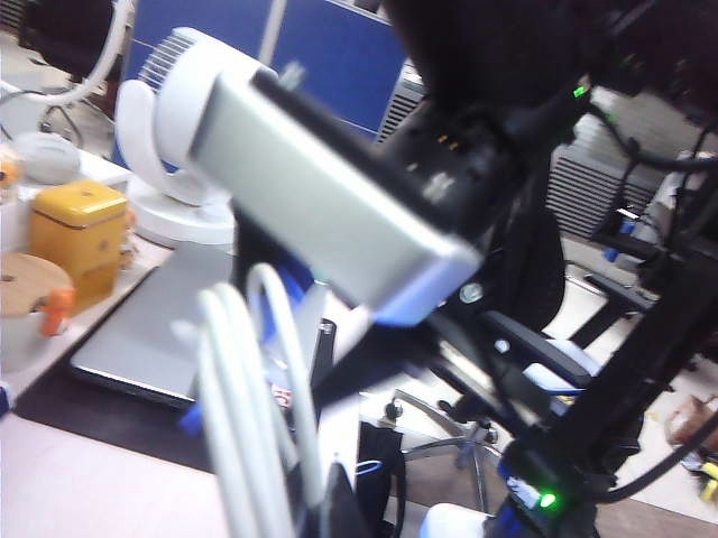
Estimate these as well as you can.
the laptop at (147, 337) distance to camera (cm) = 55.0
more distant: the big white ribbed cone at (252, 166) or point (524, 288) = no big white ribbed cone in view
